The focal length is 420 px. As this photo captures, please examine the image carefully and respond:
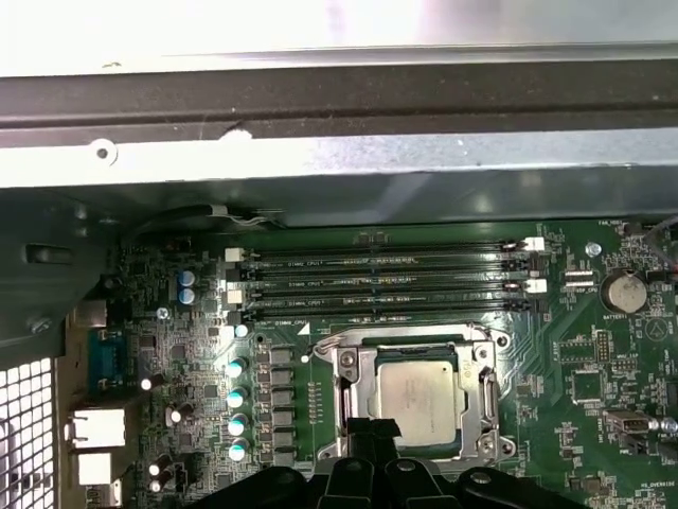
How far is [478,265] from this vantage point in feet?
0.72

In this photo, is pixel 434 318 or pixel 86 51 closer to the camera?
pixel 434 318

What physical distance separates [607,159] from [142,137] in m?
0.08

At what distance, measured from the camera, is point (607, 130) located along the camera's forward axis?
0.239 feet

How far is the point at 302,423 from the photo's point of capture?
0.710ft

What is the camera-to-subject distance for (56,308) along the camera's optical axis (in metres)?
0.15

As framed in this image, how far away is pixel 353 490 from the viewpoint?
0.09 metres

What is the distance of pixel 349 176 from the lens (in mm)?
74

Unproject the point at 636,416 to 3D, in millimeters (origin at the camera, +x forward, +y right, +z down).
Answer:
(211, 151, 79)

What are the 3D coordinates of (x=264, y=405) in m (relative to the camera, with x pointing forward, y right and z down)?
(0.215, -0.039, 0.075)

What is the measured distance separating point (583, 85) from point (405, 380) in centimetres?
16.6

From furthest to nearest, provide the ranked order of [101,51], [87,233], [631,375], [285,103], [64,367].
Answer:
[101,51]
[631,375]
[64,367]
[87,233]
[285,103]

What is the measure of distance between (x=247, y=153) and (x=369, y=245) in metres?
0.15

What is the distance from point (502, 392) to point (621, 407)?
0.07 m

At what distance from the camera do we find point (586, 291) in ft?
0.73

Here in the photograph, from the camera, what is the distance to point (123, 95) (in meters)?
0.07

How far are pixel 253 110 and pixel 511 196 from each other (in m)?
0.12

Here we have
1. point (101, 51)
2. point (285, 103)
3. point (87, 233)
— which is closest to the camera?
point (285, 103)

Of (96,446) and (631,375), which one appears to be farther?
(631,375)

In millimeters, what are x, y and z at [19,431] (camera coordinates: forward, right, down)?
(159, -123, 66)

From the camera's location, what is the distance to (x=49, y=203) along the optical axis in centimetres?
13.2

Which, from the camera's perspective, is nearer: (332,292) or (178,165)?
(178,165)
